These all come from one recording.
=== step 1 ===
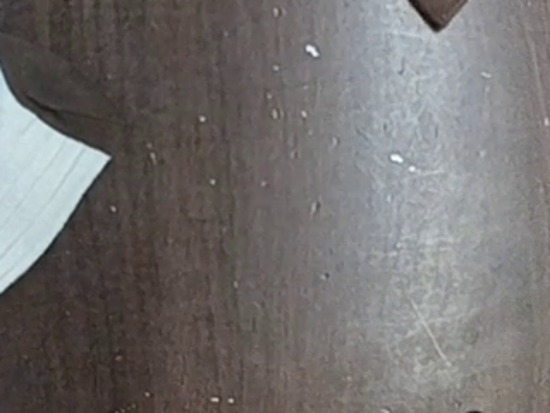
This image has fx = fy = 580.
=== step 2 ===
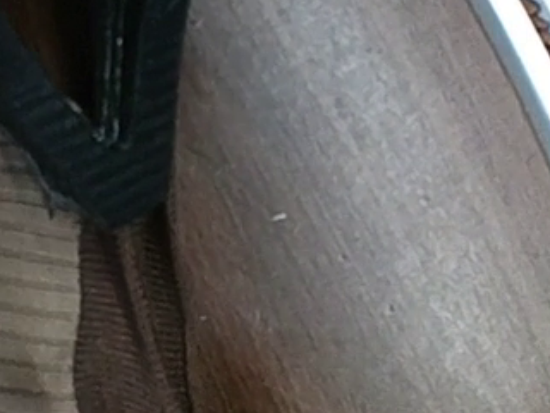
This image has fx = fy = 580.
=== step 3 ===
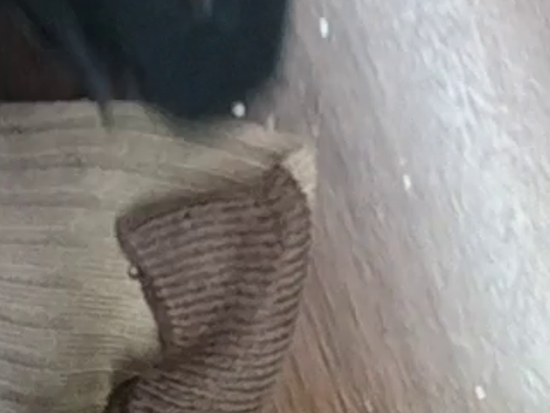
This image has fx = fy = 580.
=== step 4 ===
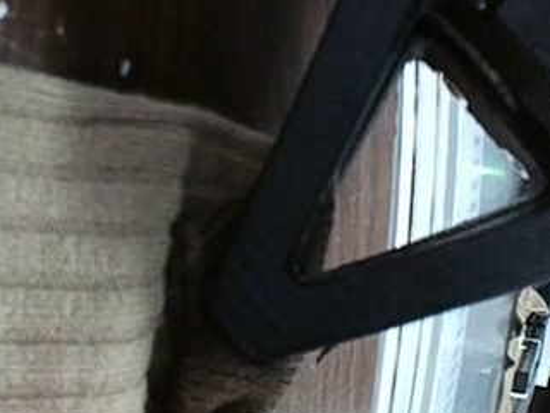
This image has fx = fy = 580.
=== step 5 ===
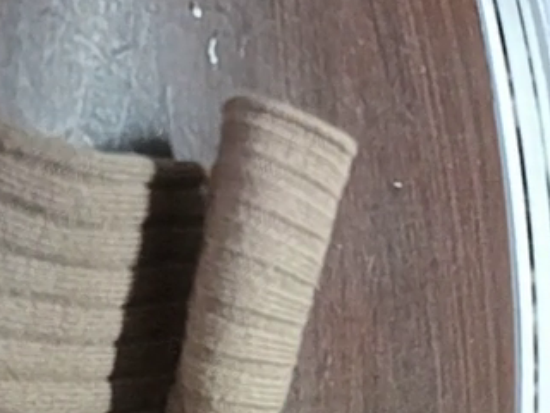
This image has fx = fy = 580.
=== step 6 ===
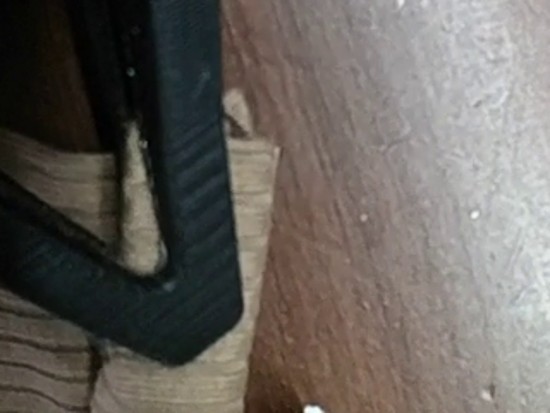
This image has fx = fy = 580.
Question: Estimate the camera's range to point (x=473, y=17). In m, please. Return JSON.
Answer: {"value_m": 0.104}

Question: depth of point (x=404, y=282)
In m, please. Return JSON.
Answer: {"value_m": 0.106}

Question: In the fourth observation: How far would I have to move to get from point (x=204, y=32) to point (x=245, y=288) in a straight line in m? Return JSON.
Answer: {"value_m": 0.043}

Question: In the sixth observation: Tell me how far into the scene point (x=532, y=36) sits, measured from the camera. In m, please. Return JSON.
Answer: {"value_m": 0.103}

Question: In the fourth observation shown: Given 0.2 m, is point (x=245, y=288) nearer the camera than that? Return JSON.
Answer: {"value": true}

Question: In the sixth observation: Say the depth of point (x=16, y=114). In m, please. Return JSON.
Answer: {"value_m": 0.106}

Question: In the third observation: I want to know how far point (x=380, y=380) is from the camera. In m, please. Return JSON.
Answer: {"value_m": 0.102}

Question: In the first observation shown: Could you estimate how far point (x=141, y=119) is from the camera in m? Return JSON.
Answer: {"value_m": 0.200}

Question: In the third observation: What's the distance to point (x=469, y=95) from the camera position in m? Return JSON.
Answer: {"value_m": 0.100}

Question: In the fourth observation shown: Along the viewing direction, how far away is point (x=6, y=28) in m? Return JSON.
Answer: {"value_m": 0.061}

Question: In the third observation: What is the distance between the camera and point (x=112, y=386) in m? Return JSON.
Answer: {"value_m": 0.101}

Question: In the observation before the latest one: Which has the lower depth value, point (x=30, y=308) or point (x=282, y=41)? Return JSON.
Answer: {"value": "point (x=30, y=308)"}

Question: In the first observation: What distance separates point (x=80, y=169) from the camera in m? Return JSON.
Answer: {"value_m": 0.191}

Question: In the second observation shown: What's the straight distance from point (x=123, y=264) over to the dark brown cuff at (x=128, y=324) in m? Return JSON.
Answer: {"value_m": 0.015}

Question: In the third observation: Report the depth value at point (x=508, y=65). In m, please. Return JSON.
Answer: {"value_m": 0.100}

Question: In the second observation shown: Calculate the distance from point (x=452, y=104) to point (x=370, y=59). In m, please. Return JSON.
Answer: {"value_m": 0.025}

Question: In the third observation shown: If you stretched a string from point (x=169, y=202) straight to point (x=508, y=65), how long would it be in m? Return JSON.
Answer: {"value_m": 0.066}

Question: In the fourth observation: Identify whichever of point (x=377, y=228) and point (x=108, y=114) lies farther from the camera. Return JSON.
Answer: {"value": "point (x=377, y=228)"}

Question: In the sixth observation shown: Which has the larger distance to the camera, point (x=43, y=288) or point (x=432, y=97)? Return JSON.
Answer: {"value": "point (x=432, y=97)"}

